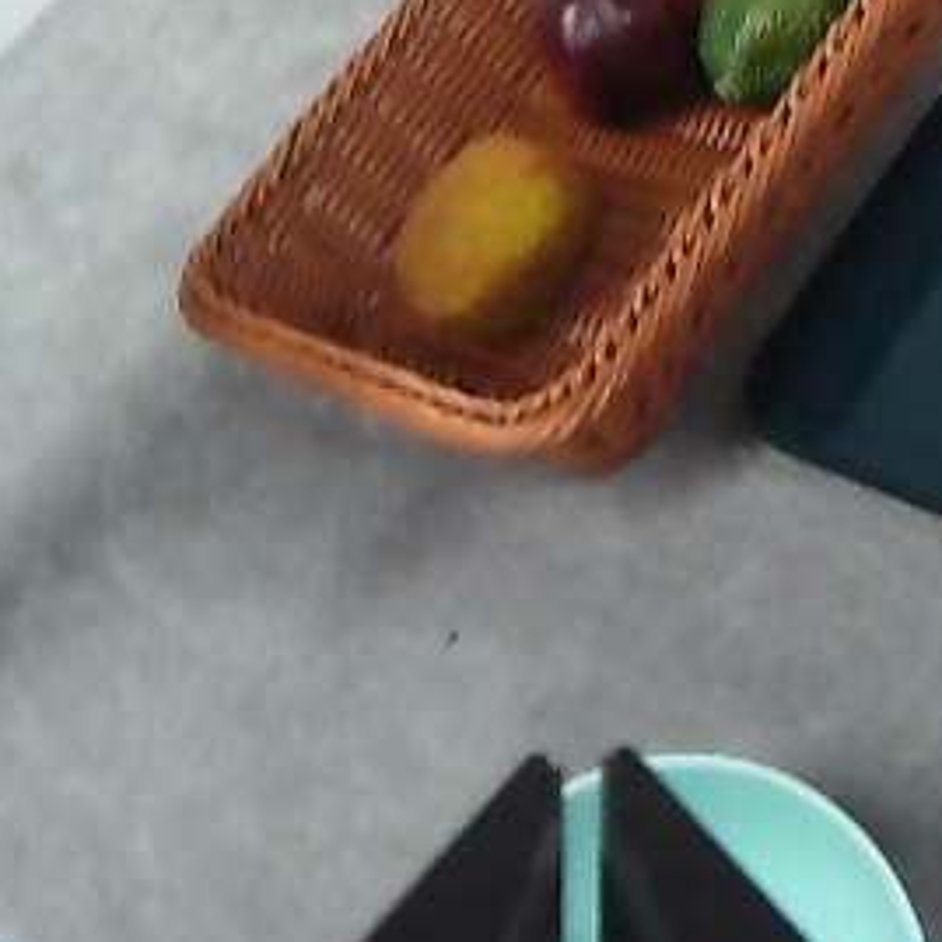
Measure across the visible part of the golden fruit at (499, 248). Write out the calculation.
Physical size ≈ 6.0 cm
Edges: (406, 211), (572, 277)
Size in the image = √((572 - 406)² + (277 - 211)²) = 179 px
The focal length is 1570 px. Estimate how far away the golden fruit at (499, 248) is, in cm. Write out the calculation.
Depth = focal length × physical size / size in the image = 1570 × 6.0 / 179 = 52.6 cm
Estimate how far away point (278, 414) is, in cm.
57.0
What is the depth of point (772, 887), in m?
0.357
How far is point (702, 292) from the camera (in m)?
0.473
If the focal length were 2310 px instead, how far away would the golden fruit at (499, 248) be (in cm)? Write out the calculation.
Depth = focal length × physical size / size in the image = 2310 × 6.0 / 179 = 77.4 cm
